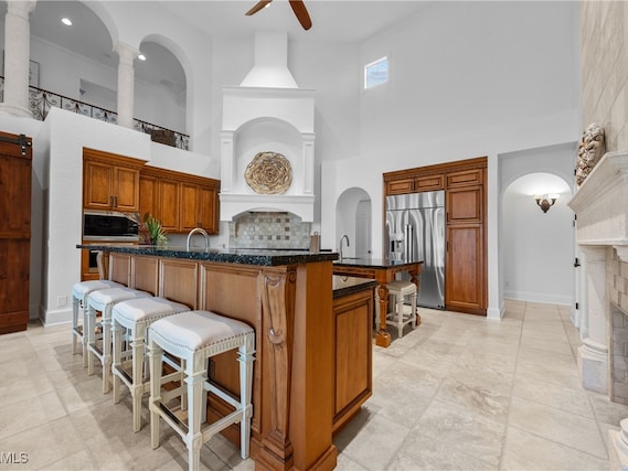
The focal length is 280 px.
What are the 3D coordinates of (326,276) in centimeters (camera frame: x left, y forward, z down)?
(-6, 136, 20)

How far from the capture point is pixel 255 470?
1.31 m

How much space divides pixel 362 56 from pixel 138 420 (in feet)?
24.2

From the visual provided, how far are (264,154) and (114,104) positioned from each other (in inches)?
200

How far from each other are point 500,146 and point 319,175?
3.33m

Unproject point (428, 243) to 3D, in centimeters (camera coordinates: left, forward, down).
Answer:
(-191, 482, 13)

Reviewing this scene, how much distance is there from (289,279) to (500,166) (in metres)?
4.55

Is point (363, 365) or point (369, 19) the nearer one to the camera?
point (363, 365)

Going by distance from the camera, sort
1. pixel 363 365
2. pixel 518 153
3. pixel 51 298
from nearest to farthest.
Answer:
pixel 363 365 → pixel 51 298 → pixel 518 153

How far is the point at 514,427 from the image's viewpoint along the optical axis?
173 cm

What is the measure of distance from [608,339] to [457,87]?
458cm

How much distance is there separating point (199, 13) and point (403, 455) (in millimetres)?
7591

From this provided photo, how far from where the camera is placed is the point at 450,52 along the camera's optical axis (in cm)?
525

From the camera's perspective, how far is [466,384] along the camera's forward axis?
7.32ft

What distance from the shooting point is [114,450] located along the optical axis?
144 cm

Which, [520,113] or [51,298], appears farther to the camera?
[520,113]

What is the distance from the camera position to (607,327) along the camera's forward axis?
2215 millimetres

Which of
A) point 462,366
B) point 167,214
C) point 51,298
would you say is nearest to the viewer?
point 462,366

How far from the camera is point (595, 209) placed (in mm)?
1872

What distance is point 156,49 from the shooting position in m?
6.50

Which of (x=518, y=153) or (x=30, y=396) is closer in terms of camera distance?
(x=30, y=396)

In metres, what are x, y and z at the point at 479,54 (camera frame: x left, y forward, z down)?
(-2.81, 4.94, -3.09)

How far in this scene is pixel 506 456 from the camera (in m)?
1.49
